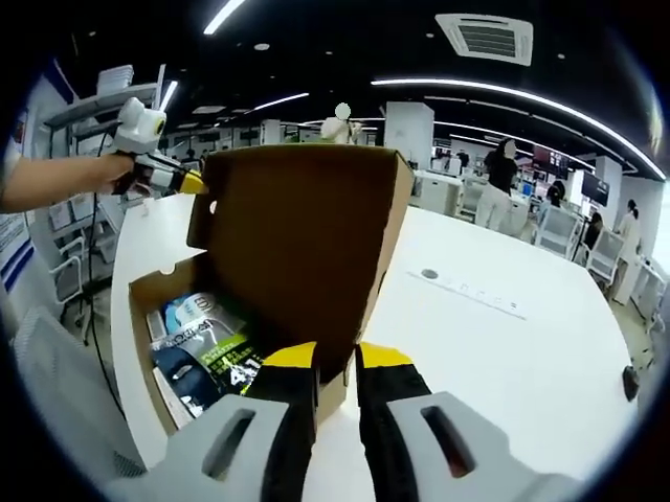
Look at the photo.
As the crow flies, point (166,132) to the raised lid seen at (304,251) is 7.0 metres.
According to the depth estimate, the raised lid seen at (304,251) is 0.2 metres from the camera.
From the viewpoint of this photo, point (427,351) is 0.3 metres away.
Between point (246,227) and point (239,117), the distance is 6.7 metres.
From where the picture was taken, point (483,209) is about 2.2 metres away.
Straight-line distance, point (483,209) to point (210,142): 6.6 metres.
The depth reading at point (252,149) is 0.2 metres.
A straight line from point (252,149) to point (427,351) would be 0.3 metres long.
